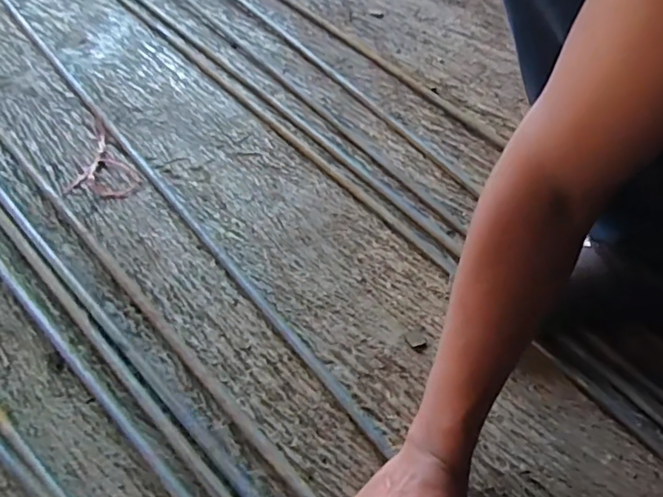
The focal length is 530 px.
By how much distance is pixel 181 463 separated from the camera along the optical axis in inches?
18.50

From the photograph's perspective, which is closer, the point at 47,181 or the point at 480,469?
the point at 480,469

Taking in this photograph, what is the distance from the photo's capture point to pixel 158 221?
0.657 m

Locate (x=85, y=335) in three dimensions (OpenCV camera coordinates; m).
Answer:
(-0.244, 0.087, 0.560)

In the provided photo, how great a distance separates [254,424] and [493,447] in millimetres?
217

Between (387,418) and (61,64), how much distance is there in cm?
75.7

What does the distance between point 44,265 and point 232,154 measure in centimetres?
25.5

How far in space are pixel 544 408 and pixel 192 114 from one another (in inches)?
23.87

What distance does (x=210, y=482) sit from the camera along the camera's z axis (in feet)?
1.499

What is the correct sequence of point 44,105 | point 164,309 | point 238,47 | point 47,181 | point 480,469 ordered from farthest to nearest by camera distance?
point 238,47 > point 44,105 > point 47,181 > point 164,309 > point 480,469

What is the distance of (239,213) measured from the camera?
0.654m

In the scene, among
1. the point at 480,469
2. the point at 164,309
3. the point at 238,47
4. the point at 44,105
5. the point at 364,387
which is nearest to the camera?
the point at 480,469

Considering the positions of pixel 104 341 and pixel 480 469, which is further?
pixel 104 341

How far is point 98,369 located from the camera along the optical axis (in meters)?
0.536

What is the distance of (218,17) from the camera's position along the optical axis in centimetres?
96.6

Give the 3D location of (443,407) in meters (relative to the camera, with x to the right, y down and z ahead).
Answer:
(0.084, 0.119, 0.390)

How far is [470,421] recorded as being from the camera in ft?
1.268

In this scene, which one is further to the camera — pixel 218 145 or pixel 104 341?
pixel 218 145

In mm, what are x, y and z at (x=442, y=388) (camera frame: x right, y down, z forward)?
(84, 105, 391)

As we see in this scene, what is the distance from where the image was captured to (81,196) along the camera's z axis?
0.691 meters

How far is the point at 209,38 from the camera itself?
3.029 ft

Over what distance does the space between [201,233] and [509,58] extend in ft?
1.902

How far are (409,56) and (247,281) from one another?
500mm
